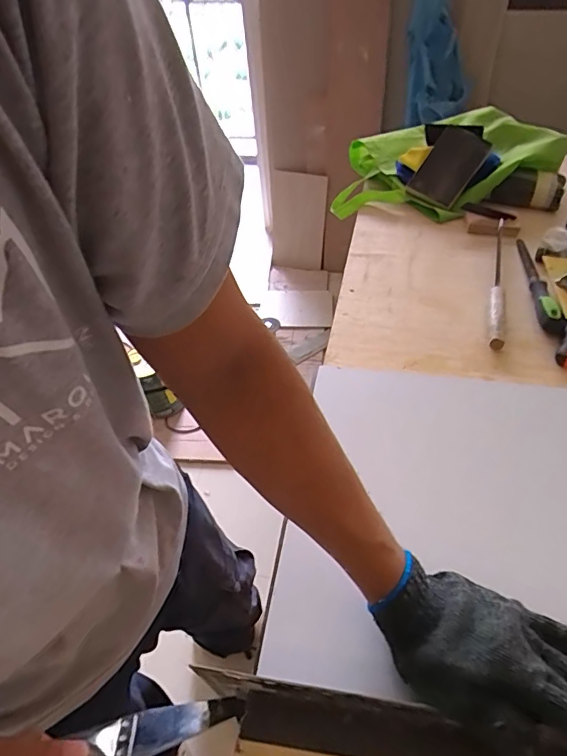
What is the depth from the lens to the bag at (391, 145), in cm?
92.3
